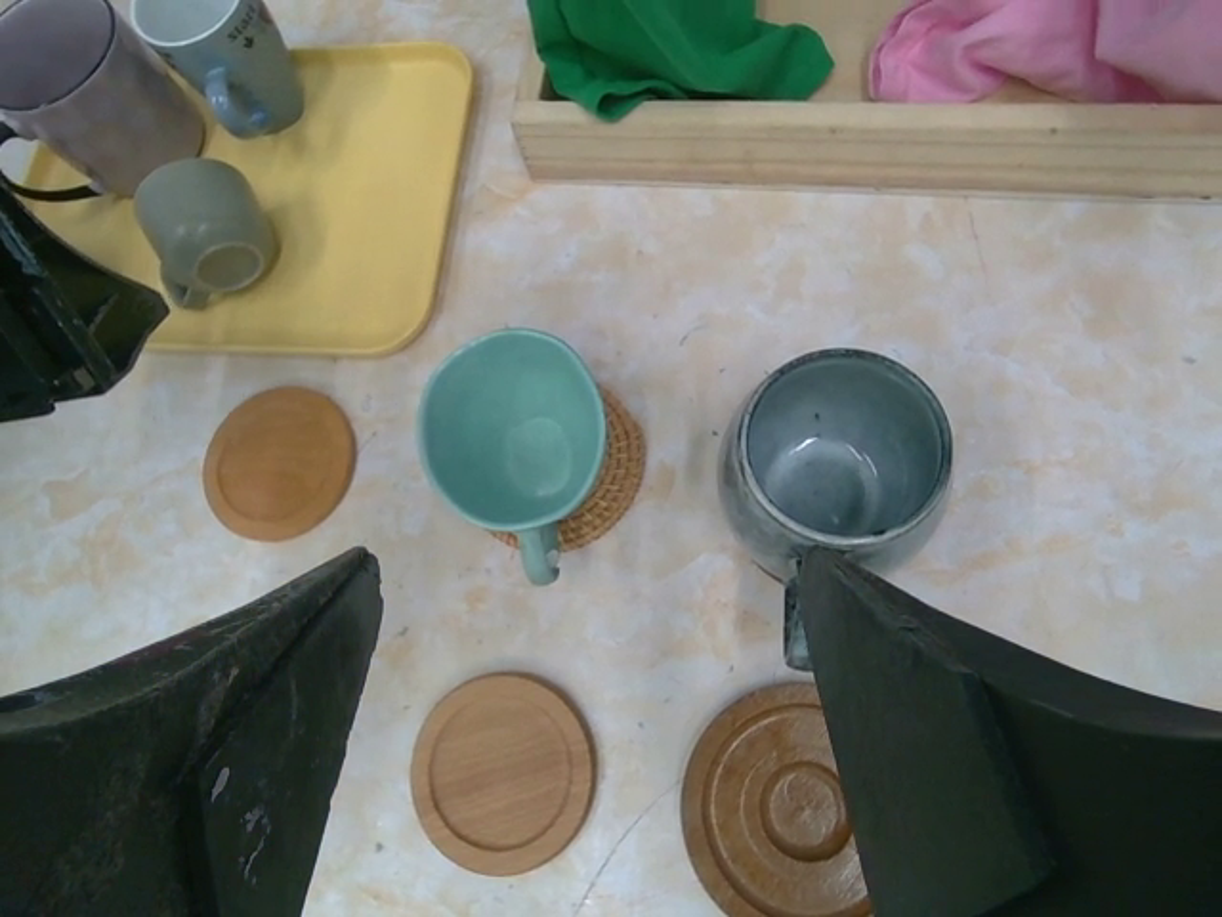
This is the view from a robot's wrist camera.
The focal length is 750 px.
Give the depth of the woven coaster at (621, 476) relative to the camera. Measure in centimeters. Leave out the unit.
38.5
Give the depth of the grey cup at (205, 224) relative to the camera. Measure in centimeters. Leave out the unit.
41.6
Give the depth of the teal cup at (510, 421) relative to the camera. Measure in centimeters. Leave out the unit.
38.7
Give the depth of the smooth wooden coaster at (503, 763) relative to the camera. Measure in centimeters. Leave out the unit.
35.3
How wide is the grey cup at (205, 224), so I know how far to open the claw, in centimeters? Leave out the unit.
6.2
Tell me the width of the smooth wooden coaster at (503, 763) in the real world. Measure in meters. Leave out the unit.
0.088
